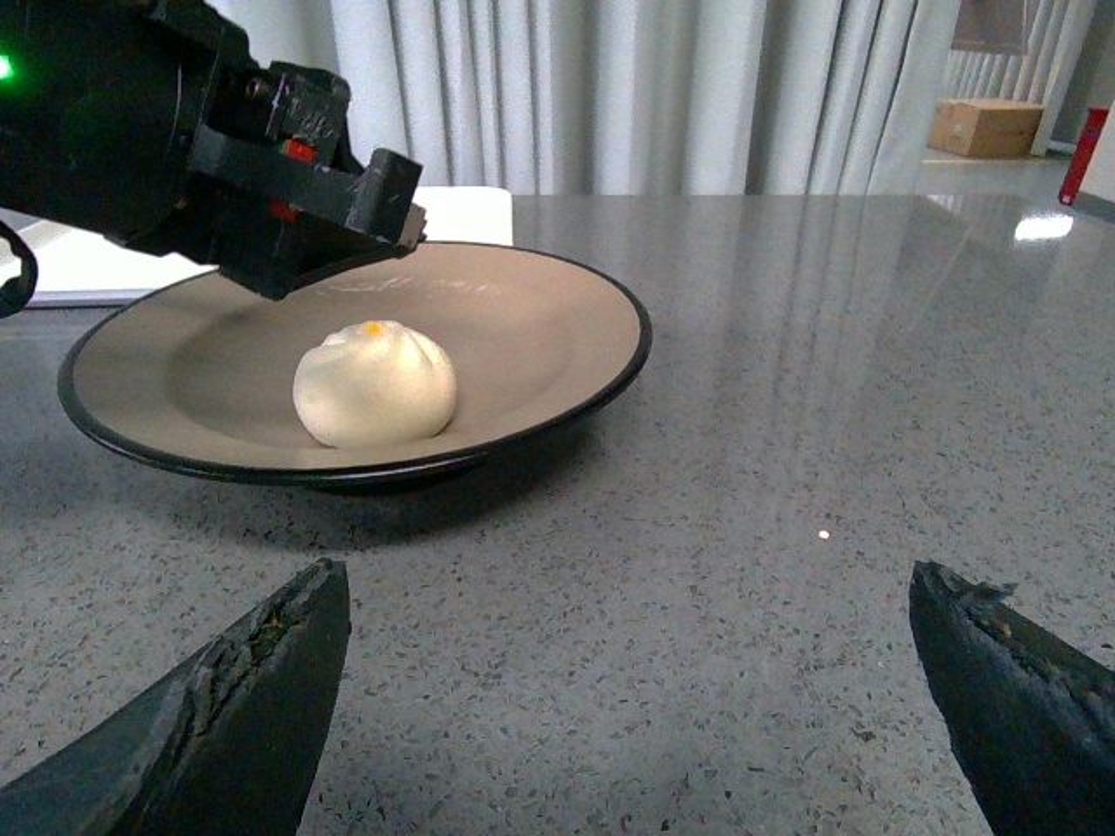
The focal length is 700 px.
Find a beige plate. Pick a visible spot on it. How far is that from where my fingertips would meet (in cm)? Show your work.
Where the fingertips would meet: at (612, 582), depth ≈ 10.0 cm
Beige plate: at (180, 382), depth ≈ 27.7 cm
Forward = object depth − fingertip depth = 27.7 − 10.0 = 17.7 cm
Right of the fingertips ≈ -16.0 cm
Down from the fingertips ≈ -4.0 cm
Distance = √(forward² + right² + down²) = √(17.7² + (-16.0)² + (-4.0)²) = 24.2 cm
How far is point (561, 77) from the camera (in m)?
0.647
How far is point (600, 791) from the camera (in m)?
0.161
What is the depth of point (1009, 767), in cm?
8.0
